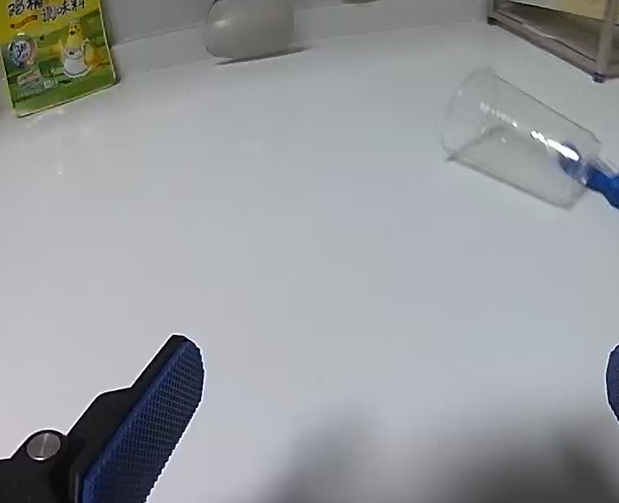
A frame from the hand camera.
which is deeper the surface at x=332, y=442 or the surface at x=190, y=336 The surface at x=190, y=336
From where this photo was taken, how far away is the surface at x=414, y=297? 258 mm
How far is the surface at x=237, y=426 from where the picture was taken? 211 mm
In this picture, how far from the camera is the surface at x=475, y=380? 216 mm
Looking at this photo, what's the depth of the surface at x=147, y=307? 268 mm
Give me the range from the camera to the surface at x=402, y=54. 524 mm
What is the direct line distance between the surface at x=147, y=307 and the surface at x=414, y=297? 144 mm
